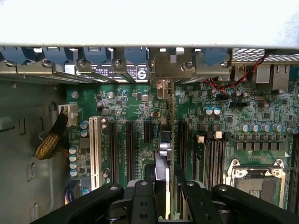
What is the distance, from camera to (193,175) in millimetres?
226

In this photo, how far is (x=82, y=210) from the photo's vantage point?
0.263ft

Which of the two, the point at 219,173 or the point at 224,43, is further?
the point at 219,173

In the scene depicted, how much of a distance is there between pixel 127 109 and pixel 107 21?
15.8 cm

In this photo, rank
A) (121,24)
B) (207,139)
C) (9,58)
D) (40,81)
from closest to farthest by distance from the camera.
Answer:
1. (121,24)
2. (9,58)
3. (40,81)
4. (207,139)

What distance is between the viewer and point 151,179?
0.384 feet

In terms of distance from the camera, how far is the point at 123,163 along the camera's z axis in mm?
224

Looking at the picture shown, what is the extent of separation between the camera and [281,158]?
227 mm

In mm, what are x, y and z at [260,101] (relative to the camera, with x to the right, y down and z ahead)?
(134, -15, 219)

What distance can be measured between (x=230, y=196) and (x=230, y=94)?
0.15m

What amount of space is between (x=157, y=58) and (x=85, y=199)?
0.08 m

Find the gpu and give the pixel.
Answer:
(172,140)

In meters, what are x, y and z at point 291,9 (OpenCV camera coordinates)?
(0.049, -0.036, 0.063)

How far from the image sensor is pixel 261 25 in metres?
0.06

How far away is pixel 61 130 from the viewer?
6.30 inches

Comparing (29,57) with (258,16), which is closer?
(258,16)

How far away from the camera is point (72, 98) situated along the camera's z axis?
215 millimetres

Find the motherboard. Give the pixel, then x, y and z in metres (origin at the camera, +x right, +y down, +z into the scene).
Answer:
[219,100], at (0.082, -0.016, 0.213)

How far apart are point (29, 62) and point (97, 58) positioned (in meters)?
0.04
